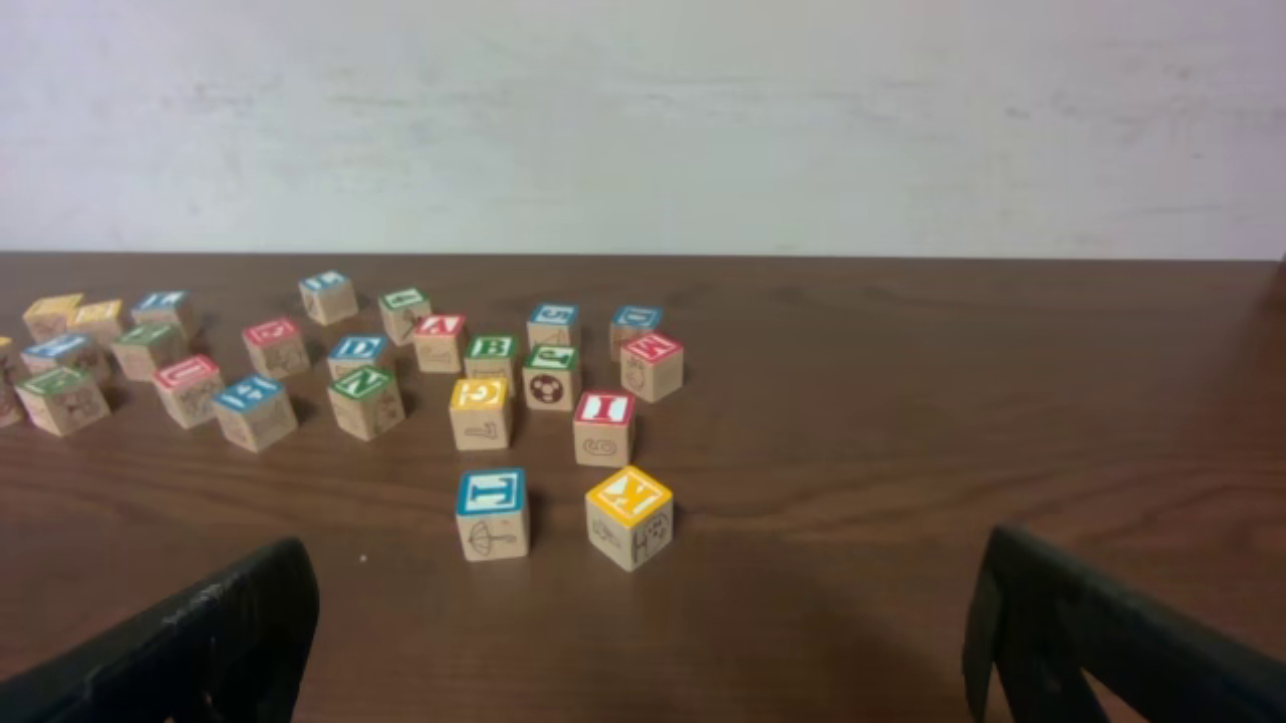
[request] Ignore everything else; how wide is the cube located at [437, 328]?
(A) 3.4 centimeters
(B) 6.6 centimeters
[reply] A
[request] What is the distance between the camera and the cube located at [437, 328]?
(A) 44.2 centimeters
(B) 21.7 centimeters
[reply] A
